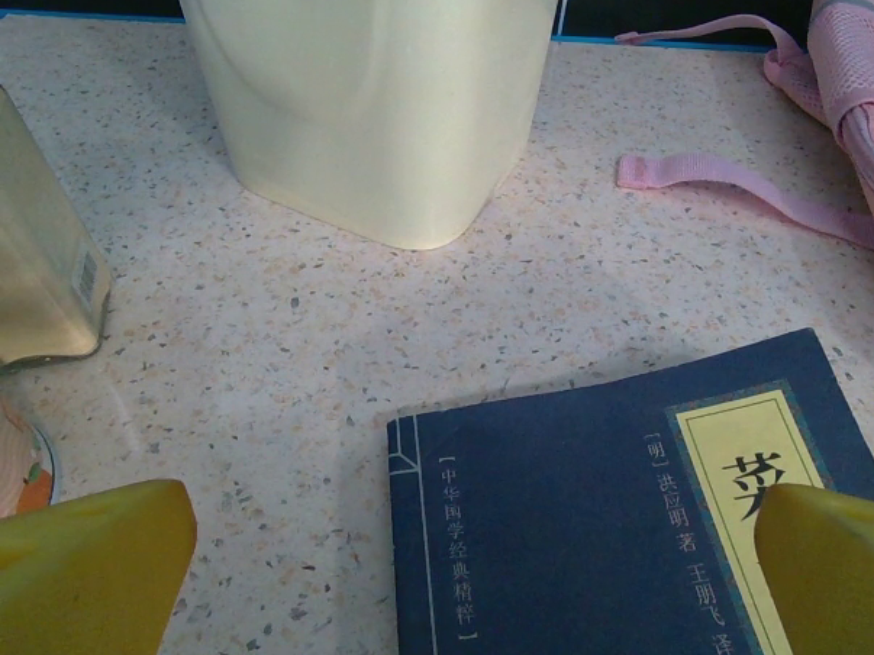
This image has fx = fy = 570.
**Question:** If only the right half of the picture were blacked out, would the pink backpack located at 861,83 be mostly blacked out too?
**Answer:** yes

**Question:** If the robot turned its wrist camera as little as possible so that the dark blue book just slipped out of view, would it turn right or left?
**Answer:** left

